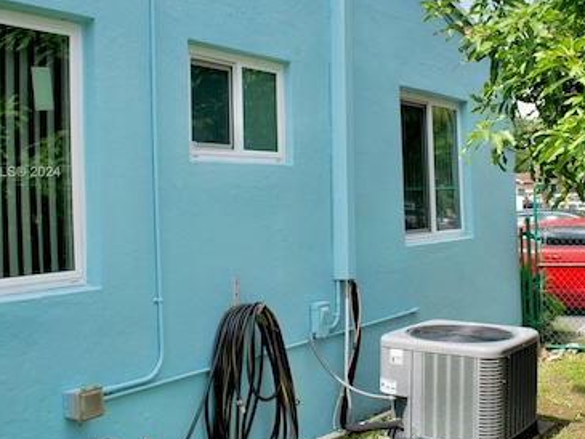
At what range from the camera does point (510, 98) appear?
16.0 ft

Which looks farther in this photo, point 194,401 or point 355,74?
point 355,74

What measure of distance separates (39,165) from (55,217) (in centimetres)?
28

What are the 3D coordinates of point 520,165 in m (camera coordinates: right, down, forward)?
(1.65, -0.39, 5.02)

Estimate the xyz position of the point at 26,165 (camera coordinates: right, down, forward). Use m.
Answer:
(-1.33, -0.28, 3.74)

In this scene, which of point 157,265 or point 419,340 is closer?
point 157,265

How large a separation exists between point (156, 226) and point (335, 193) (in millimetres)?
1818

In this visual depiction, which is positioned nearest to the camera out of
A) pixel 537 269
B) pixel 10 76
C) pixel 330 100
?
pixel 10 76

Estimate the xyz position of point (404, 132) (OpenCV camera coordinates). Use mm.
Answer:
(1102, -858, 6864)

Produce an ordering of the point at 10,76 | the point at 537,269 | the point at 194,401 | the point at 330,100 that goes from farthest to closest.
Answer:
the point at 537,269, the point at 330,100, the point at 194,401, the point at 10,76

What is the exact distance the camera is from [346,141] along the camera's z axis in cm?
556

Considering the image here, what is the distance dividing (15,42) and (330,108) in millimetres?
2539

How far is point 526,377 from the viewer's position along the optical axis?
510cm

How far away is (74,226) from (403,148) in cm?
370

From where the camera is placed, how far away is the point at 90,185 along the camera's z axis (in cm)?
392

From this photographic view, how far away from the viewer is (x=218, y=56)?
476 cm

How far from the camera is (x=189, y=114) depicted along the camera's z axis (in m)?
4.45

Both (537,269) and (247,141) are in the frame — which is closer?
(247,141)

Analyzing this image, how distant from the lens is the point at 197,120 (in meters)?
4.67

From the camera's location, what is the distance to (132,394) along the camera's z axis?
408 centimetres

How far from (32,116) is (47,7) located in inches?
21.9

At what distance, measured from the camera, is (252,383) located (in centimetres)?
476

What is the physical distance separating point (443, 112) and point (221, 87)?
3397mm
